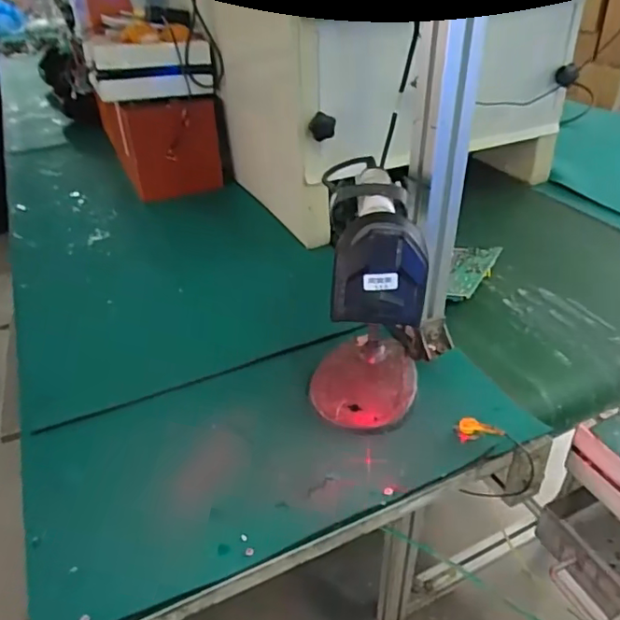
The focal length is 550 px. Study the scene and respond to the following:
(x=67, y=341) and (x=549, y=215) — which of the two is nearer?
(x=67, y=341)

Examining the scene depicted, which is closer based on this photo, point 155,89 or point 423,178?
point 423,178

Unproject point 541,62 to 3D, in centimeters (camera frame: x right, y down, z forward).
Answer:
(35.0, -37.5, 83.6)

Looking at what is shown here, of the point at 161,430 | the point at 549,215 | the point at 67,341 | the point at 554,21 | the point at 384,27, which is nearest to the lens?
the point at 161,430

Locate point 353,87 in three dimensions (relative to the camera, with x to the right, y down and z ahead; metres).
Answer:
(0.057, -0.293, 0.727)

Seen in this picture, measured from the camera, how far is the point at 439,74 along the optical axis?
48.0 cm

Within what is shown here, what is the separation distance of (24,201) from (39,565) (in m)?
0.744

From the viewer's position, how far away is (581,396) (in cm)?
56.9

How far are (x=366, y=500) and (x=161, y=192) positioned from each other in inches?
28.47

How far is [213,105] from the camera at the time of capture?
0.974 metres

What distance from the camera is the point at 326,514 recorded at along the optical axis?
45.3 centimetres

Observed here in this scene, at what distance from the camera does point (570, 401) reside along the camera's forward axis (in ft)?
1.851

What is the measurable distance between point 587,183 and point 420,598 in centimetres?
80.4

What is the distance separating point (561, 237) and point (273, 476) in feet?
2.123

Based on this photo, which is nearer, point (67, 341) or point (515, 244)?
point (67, 341)

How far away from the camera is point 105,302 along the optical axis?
2.239 ft

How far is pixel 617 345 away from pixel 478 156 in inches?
20.28

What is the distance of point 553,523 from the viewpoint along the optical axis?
20.73 inches

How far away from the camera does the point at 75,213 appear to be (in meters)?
0.951

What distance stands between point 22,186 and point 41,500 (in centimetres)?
79.0

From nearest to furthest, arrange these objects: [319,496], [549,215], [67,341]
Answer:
[319,496] < [67,341] < [549,215]

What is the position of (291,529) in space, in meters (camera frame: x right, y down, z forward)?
(-0.015, 0.176, 0.442)

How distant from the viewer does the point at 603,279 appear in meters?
0.801
